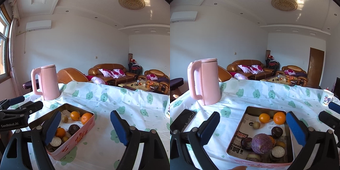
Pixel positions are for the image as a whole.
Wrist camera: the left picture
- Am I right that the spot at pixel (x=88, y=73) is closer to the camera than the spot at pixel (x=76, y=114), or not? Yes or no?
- no
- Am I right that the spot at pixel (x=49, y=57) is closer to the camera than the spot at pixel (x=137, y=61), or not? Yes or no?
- yes
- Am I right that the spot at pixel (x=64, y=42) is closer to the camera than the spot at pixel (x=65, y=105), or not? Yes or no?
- no
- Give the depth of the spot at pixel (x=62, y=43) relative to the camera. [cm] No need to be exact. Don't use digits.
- two hundred twenty-seven centimetres
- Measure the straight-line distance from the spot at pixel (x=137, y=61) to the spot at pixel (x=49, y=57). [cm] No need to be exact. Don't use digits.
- four hundred thirty-four centimetres
